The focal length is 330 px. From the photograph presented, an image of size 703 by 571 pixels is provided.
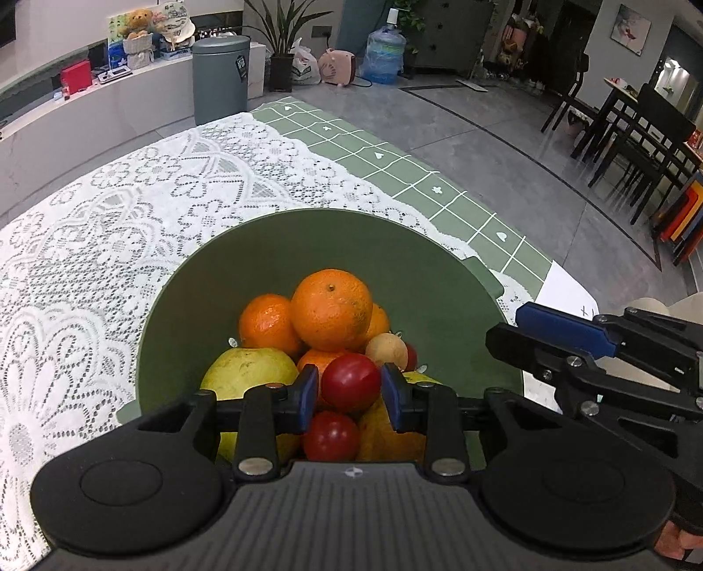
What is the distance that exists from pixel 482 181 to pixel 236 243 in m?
1.378

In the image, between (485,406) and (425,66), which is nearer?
(485,406)

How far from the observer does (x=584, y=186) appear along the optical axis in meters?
1.657

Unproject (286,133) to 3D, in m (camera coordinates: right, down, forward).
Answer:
(-0.097, -0.231, 0.429)

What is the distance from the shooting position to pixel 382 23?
1.874 m

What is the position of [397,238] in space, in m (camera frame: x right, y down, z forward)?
(0.030, -0.037, 0.214)

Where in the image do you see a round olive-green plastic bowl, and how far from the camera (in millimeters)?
[440, 281], 211 millimeters

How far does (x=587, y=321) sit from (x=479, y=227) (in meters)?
0.252

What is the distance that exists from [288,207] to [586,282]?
122.4 centimetres

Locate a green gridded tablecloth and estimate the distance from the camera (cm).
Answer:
(396, 163), 41.9 cm

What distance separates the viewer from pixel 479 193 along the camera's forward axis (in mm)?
1230

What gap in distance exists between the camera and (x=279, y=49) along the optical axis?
1.398 meters

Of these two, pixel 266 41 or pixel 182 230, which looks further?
pixel 266 41

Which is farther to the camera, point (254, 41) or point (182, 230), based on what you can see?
point (254, 41)

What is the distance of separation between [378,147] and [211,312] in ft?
1.212

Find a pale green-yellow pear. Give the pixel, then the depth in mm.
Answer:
[246,369], 155 mm

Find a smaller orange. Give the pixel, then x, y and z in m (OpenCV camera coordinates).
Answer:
(268, 323), at (-0.050, 0.018, 0.191)

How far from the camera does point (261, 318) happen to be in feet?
0.630

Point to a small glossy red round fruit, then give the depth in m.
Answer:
(350,382), 0.155 m

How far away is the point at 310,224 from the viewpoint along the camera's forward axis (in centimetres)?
20.8

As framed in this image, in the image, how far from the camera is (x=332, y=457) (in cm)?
15.1

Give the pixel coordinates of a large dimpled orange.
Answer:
(332,310)

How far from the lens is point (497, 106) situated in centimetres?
227.5
